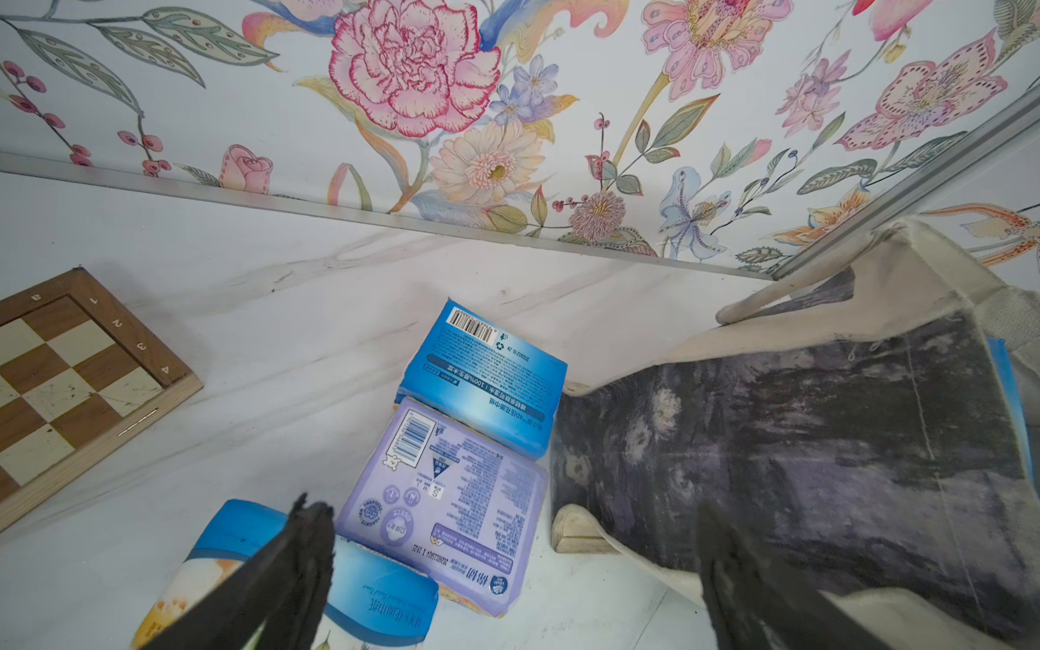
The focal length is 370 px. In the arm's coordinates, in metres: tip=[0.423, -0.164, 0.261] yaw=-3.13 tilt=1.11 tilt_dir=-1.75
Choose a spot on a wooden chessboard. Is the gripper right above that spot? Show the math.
Wooden chessboard: at (92, 377)
Where the gripper would land: (413, 563)
Gap right in the picture ≈ -0.229 m
Gap up in the picture ≈ 0.099 m
Picture right, in the arm's axes = (cos(yaw), sin(yaw)) = (cos(-3.13), sin(-3.13)) = (-1.000, -0.012)
Picture up, in the arm's axes = (-sin(yaw), cos(yaw)) = (0.012, -1.000)
Move = gap right × picture right + gap up × picture up = -0.229 × (-1.000, -0.012) + 0.099 × (0.012, -1.000) = (0.230, -0.096) m
New position = tip + move = (0.423, -0.164) + (0.230, -0.096) = (0.653, -0.260) m
Distance to move = √(0.230² + (-0.096)²) = 0.249 m
Lined up (within 0.02 m)? 0.249 ≥ 0.02, so no
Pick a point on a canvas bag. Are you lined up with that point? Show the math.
Canvas bag: at (612, 508)
Where the gripper would land: (413, 563)
Gap right in the picture ≈ 0.157 m
Gap up in the picture ≈ 0.039 m
Picture right, in the arm's axes = (cos(yaw), sin(yaw)) = (cos(-3.13), sin(-3.13)) = (-1.000, -0.012)
Picture up, in the arm's axes = (-sin(yaw), cos(yaw)) = (0.012, -1.000)
Move = gap right × picture right + gap up × picture up = 0.157 × (-1.000, -0.012) + 0.039 × (0.012, -1.000) = (-0.157, -0.041) m
New position = tip + move = (0.423, -0.164) + (-0.157, -0.041) = (0.266, -0.205) m
Distance to move = √((-0.157)² + (-0.041)²) = 0.162 m
Lined up (within 0.02 m)? 0.162 ≥ 0.02, so no
